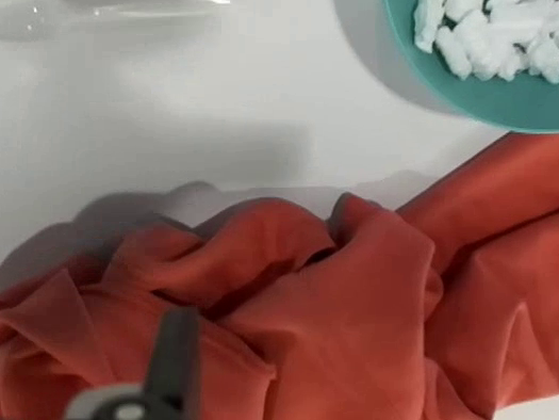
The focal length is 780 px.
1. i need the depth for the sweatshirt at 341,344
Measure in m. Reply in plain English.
Roughly 0.418 m from the viewpoint.
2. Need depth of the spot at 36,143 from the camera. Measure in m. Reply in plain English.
Maybe 0.451 m.
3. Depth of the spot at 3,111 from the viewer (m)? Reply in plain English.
About 0.441 m from the camera.
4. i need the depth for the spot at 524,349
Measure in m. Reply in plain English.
Somewhere near 0.512 m.
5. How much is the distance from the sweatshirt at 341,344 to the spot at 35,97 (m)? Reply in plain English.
Roughly 0.218 m.
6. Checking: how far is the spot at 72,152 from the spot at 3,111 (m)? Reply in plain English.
Roughly 0.044 m in a straight line.
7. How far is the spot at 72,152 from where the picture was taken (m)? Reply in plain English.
Around 0.454 m.
